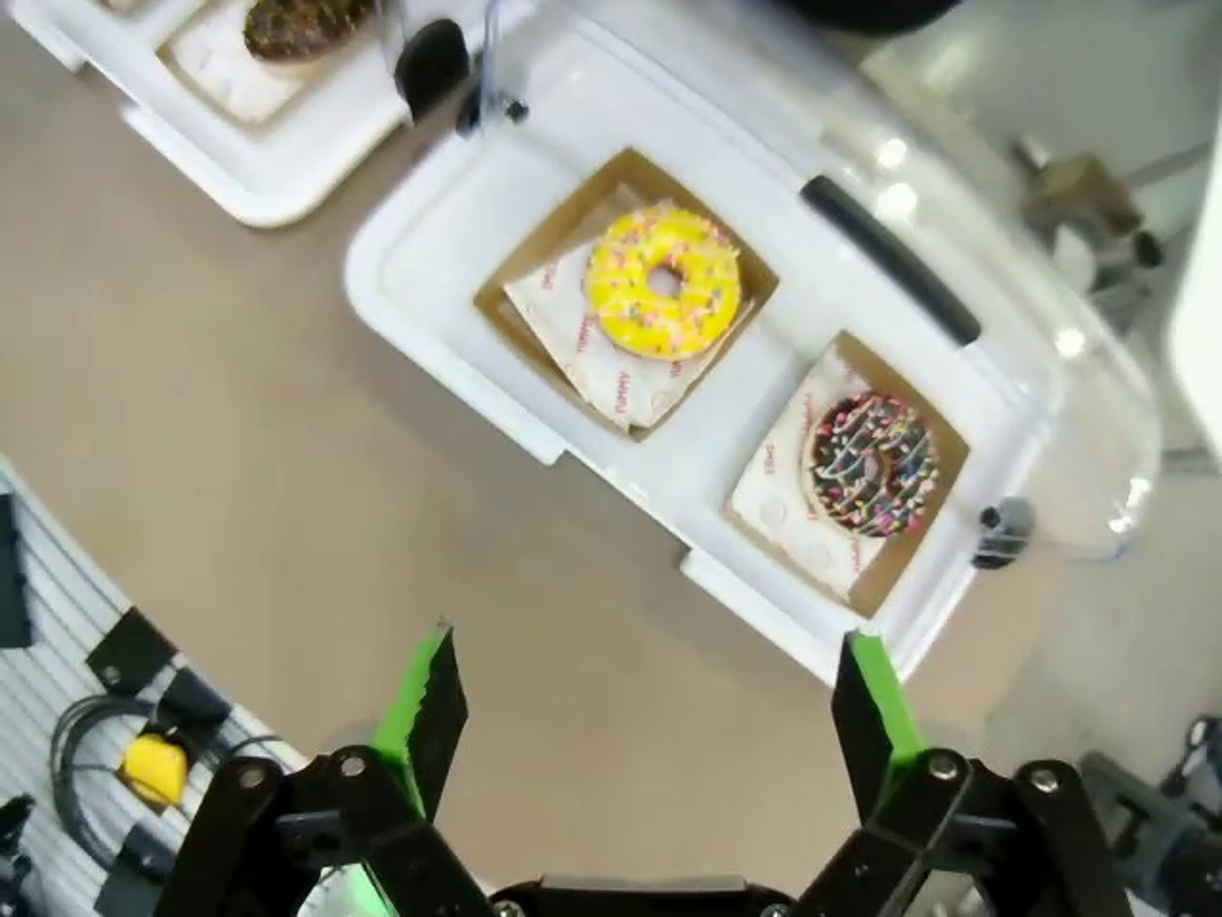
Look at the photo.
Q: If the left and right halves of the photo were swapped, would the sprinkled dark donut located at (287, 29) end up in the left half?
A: No
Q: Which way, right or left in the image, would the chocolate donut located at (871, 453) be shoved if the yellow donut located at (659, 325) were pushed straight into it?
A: Right
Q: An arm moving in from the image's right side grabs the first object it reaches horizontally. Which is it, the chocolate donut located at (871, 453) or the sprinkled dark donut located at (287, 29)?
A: The chocolate donut
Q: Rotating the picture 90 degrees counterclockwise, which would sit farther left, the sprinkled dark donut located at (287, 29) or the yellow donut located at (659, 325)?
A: The sprinkled dark donut
